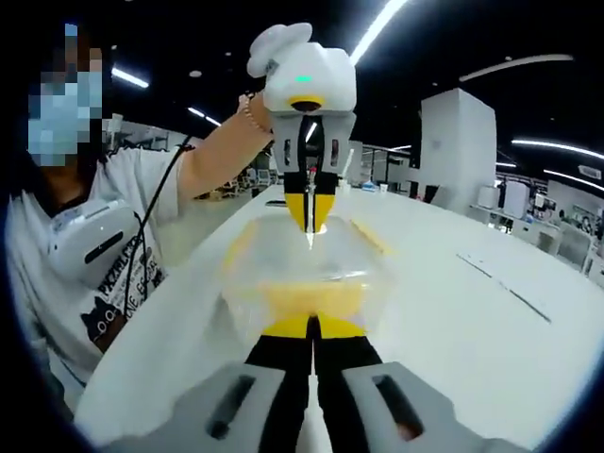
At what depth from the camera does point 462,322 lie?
17.4 cm

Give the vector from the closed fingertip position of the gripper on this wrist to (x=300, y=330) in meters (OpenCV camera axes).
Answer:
(-0.017, -0.005, -0.037)

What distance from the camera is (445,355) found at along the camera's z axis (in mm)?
134

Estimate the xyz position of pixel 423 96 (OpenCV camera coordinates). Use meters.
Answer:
(2.053, -2.488, 2.671)

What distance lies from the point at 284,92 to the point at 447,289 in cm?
32.8

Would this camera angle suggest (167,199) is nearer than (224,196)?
Yes

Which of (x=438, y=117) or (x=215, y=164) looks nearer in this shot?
(x=215, y=164)

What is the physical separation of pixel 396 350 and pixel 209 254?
0.331m

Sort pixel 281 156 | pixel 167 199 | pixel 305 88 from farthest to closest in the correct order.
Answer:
pixel 167 199 → pixel 281 156 → pixel 305 88

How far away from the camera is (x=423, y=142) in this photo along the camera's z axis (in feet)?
9.904

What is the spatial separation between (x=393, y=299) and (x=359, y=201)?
2.973ft

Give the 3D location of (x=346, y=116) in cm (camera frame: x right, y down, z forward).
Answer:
(3.2, -10.8, 16.7)

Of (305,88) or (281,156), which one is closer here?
(305,88)

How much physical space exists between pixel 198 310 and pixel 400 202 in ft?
4.272

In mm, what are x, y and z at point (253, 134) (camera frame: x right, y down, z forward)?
(-81, -131, 242)

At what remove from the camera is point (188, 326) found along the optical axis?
0.160 m

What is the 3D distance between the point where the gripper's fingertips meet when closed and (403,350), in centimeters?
9.9

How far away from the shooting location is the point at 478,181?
7.299 feet

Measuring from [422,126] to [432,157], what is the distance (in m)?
0.715

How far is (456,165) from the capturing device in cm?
226.1

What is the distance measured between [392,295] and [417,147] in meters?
3.927

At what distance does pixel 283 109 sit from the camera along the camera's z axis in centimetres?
14.3

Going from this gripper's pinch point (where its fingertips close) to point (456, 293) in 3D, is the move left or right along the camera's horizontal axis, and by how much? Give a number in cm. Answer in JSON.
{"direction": "right", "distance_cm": 20.6}

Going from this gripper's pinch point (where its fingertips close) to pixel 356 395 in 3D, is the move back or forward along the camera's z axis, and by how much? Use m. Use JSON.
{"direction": "back", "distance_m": 0.086}

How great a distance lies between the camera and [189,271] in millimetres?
264

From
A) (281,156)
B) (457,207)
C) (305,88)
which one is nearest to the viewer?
(305,88)

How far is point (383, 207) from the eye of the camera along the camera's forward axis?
974 mm
